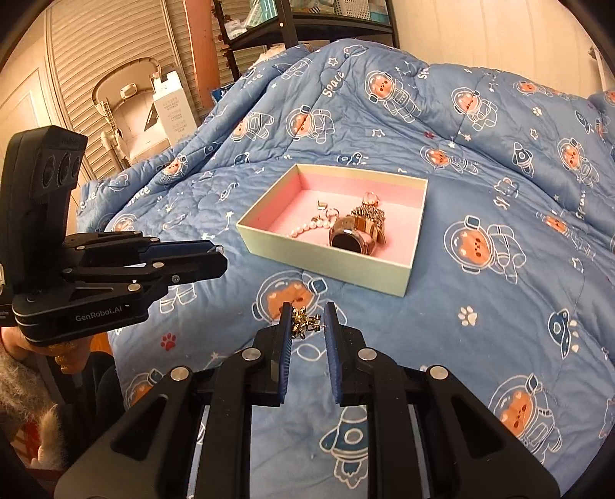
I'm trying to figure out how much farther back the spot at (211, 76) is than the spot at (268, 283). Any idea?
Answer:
56.6 cm
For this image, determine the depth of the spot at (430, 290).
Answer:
21.0 cm
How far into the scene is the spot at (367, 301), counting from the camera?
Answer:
22.1 cm
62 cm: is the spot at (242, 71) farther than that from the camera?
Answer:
Yes
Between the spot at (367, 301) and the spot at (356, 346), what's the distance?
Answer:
14.0 cm
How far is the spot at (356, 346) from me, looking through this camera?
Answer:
8.8 cm
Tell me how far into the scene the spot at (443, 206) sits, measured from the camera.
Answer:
27.6 cm
